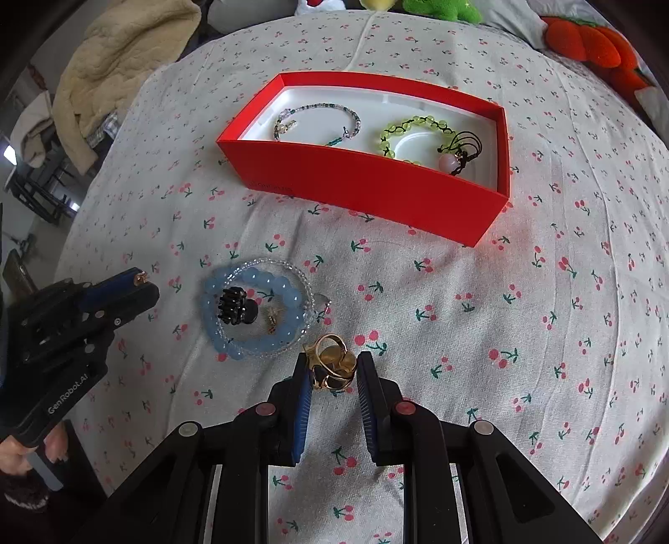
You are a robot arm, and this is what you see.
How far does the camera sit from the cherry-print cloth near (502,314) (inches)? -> 5.0 in
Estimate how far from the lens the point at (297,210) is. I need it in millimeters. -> 171 mm
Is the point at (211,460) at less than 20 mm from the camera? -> no
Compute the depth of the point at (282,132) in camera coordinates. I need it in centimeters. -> 15.4 cm
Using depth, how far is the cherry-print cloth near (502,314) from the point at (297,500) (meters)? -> 0.158 m
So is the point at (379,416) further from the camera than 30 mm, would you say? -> yes
